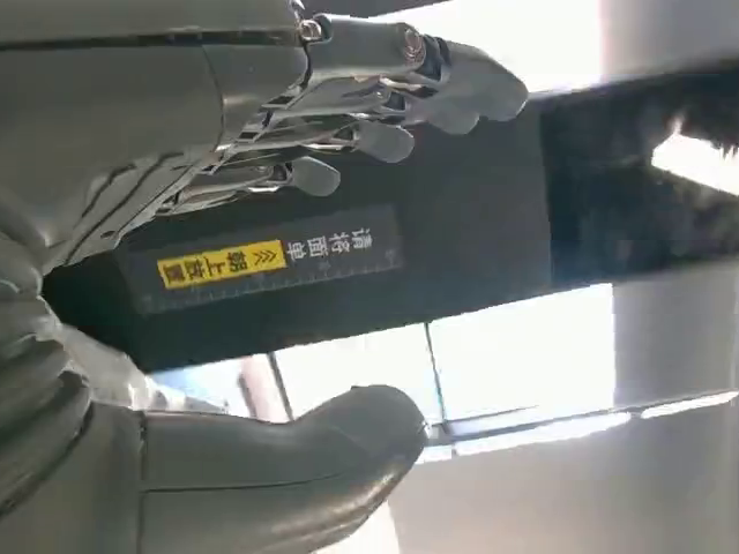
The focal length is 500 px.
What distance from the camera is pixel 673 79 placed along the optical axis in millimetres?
313

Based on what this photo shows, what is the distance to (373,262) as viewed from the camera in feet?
1.08

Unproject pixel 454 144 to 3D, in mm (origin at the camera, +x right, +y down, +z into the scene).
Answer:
(54, -83, 313)

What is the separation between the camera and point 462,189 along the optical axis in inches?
12.61

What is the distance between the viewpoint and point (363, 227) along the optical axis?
323 millimetres

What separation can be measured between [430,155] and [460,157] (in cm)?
1.9

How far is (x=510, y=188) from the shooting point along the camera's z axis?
1.056 ft

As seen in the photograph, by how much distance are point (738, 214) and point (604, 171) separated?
0.10 metres

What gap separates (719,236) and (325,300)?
279mm

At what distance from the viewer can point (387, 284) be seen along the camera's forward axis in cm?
33.4

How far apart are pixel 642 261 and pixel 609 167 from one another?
2.81 inches

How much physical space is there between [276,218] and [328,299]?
0.206ft

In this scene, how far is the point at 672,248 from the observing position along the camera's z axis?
1.108 feet

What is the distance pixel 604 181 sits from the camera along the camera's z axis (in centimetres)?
32.4

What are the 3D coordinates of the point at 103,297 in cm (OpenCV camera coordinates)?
(-17.5, 1.3, 33.2)

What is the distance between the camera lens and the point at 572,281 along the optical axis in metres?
0.34

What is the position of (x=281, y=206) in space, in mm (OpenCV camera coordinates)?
(-55, -45, 317)

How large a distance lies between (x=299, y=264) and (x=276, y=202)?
43mm
